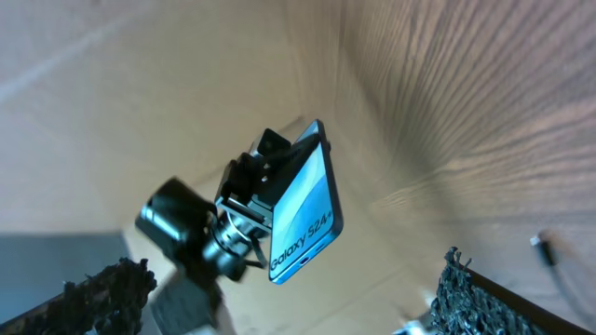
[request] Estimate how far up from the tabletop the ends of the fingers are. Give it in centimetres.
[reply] 17.7
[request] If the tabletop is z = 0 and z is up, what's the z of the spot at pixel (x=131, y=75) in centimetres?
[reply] 27.7
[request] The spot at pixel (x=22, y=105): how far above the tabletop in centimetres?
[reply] 41.2
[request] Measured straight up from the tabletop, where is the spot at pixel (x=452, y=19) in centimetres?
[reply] 0.0
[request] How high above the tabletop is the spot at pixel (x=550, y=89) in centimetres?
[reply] 0.0
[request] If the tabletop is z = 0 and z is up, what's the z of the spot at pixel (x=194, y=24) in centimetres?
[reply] 14.9
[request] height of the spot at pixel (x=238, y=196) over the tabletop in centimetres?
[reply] 20.9
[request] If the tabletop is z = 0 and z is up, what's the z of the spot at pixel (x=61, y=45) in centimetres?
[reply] 30.5
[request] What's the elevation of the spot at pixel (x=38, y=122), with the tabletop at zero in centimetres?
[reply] 42.7
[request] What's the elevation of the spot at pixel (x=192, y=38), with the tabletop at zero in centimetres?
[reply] 16.4
